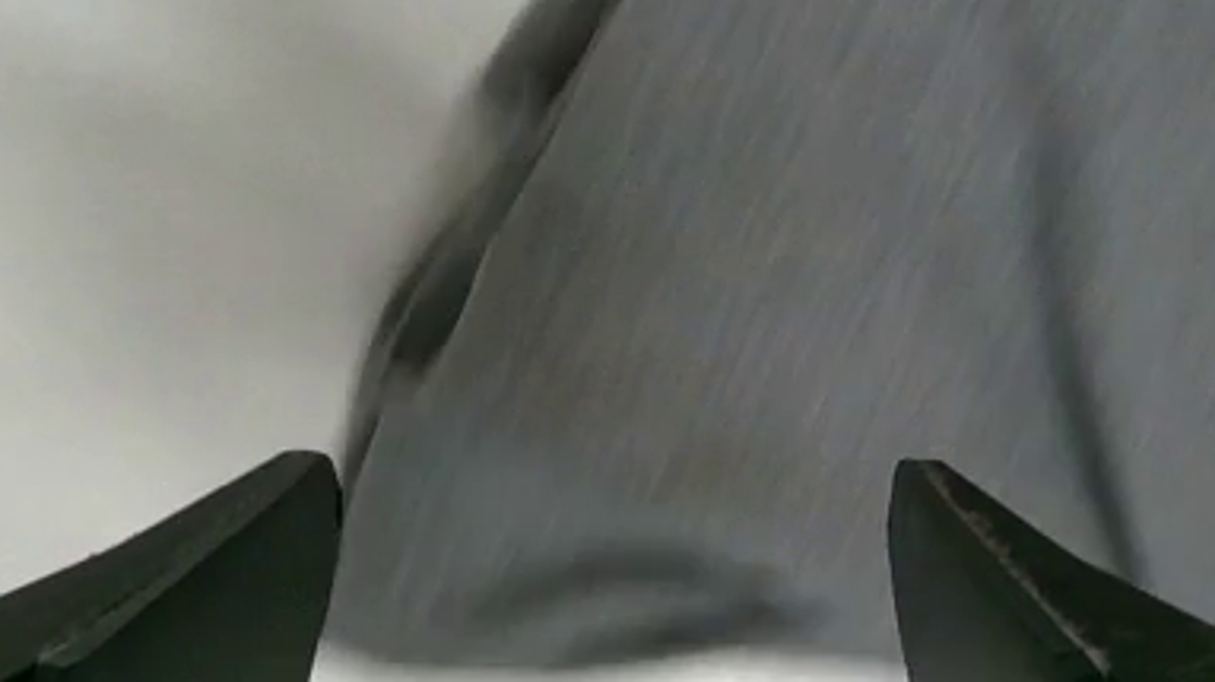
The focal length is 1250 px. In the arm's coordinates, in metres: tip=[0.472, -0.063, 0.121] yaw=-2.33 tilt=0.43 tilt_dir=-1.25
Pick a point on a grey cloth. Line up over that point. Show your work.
Grey cloth: pixel (1089, 144)
Going straight down, the gripper lands at: (518, 177)
Gap right in the image ≈ 0.110 m
Gap up in the image ≈ 0.003 m
Image right, in the arm's axes = (cos(yaw), sin(yaw)) = (cos(-2.33), sin(-2.33)) = (-0.688, -0.725)
Image up, in the arm's axes = (-sin(yaw), cos(yaw)) = (0.725, -0.688)
Move = gap right × image right + gap up × image up = 0.110 × (-0.688, -0.725) + 0.003 × (0.725, -0.688) = (-0.074, -0.082) m
New position = tip + move = (0.472, -0.063) + (-0.074, -0.082) = (0.398, -0.145) m
Length of the move = √((-0.074)² + (-0.082)²) = 0.110 m
Already lined up (within 0.02 m)? 0.110 ≥ 0.02, so no
